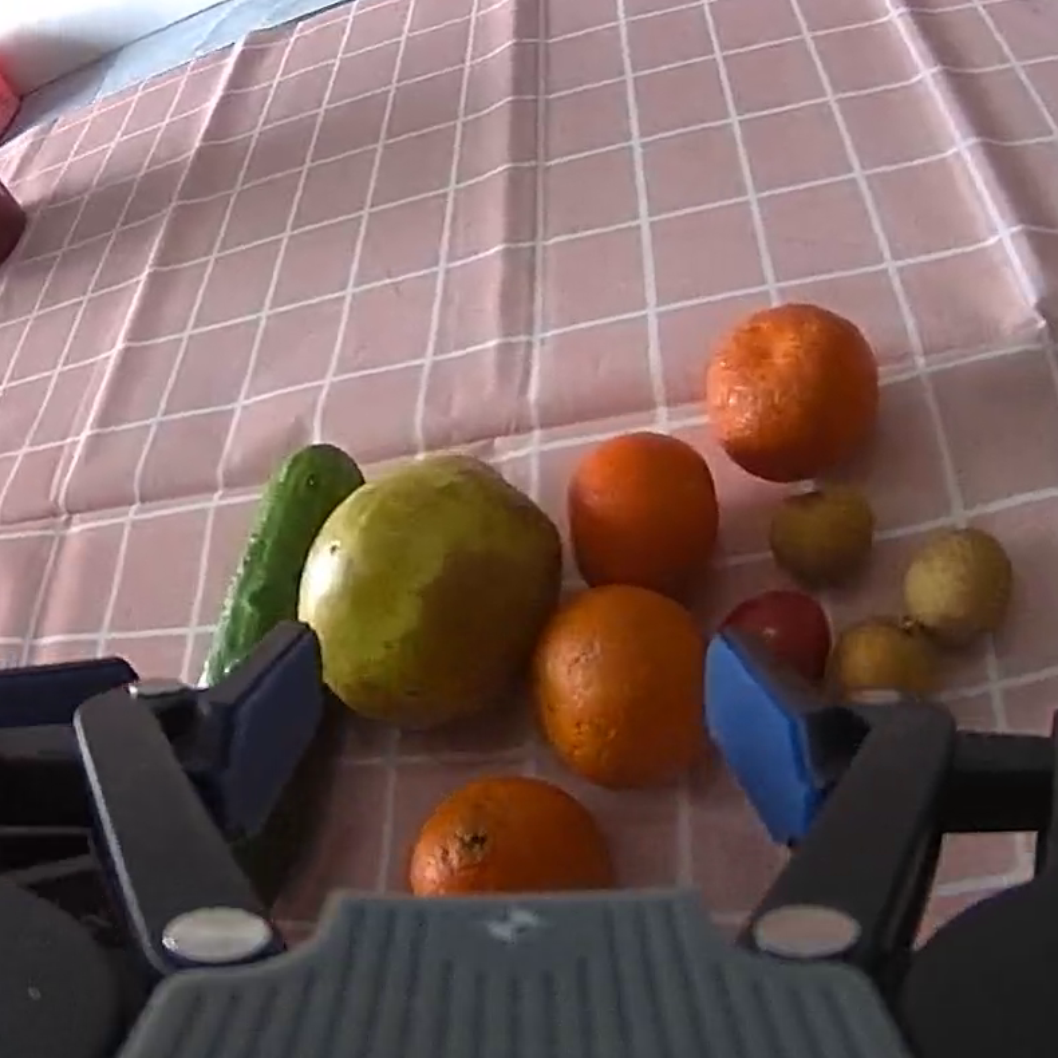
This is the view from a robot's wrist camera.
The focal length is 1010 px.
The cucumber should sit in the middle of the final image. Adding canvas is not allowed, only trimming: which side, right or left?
right
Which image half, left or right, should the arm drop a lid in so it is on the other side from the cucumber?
right
